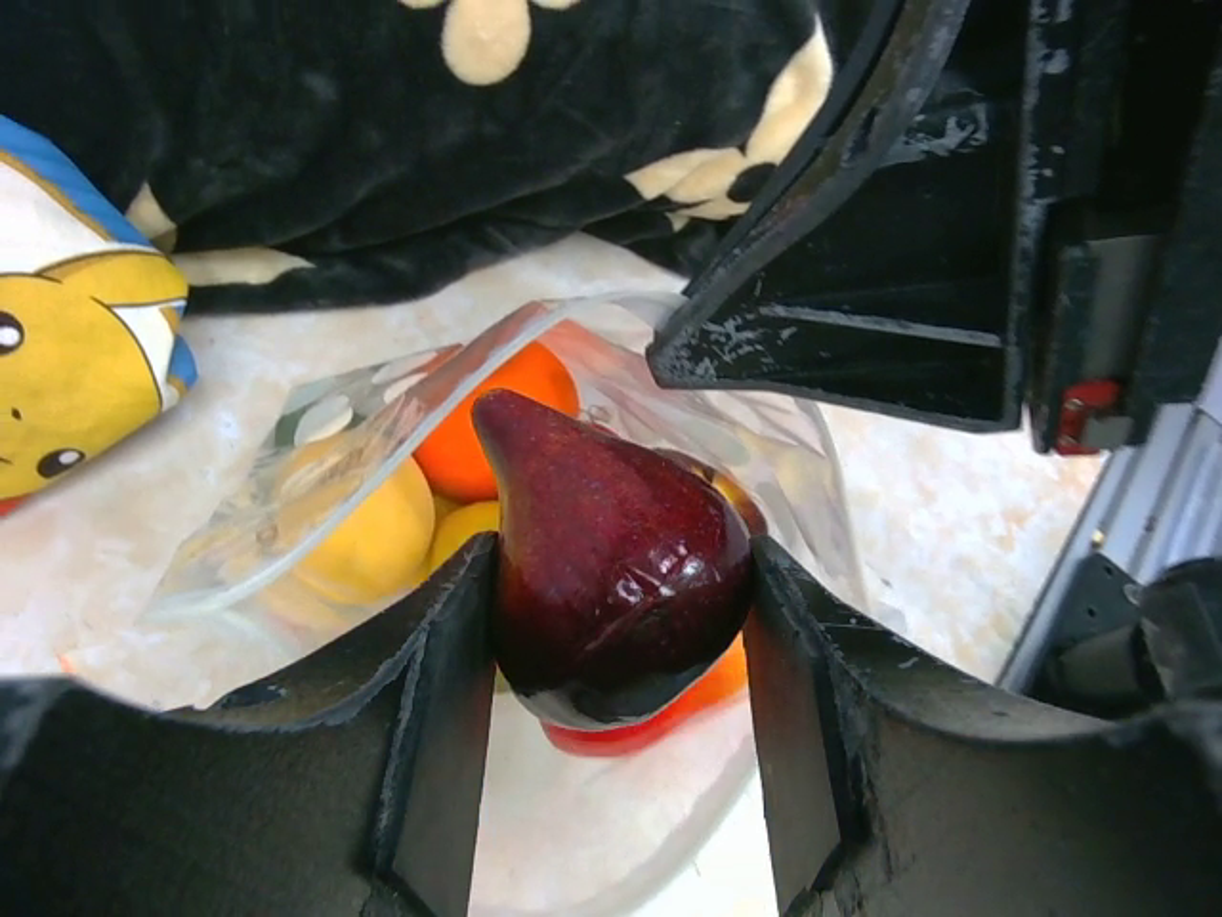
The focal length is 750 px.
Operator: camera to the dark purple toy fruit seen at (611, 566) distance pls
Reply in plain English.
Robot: From the viewpoint of this photo, the dark purple toy fruit seen at (611, 566) is 11.6 centimetres away.
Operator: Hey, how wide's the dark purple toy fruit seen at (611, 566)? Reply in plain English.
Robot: In reality, the dark purple toy fruit seen at (611, 566) is 4.2 centimetres wide.
